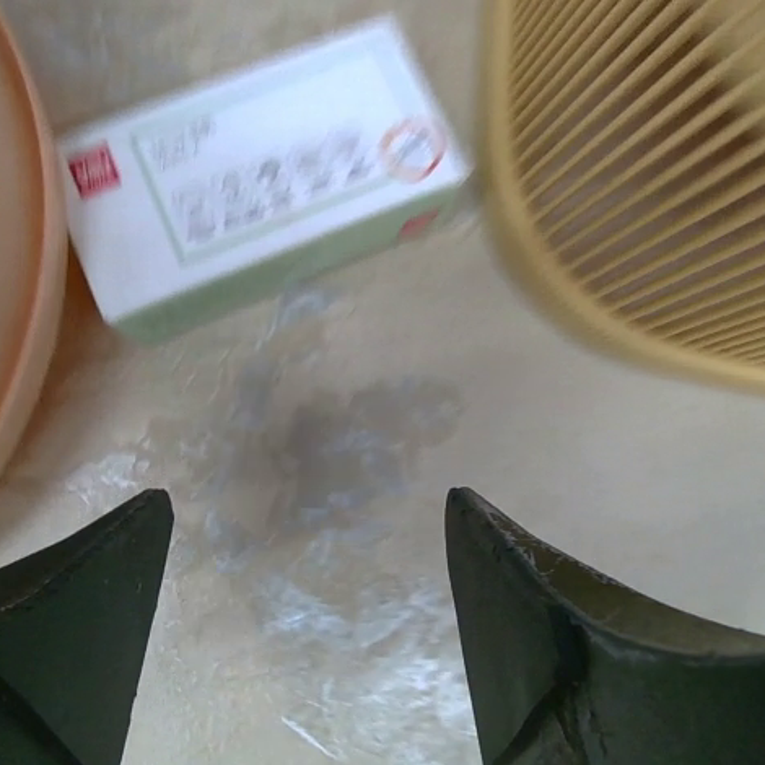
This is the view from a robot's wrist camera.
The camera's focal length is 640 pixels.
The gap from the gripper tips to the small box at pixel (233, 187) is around 0.093 m.
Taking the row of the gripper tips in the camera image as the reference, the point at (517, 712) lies below it.
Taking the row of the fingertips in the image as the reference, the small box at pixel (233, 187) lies above it.
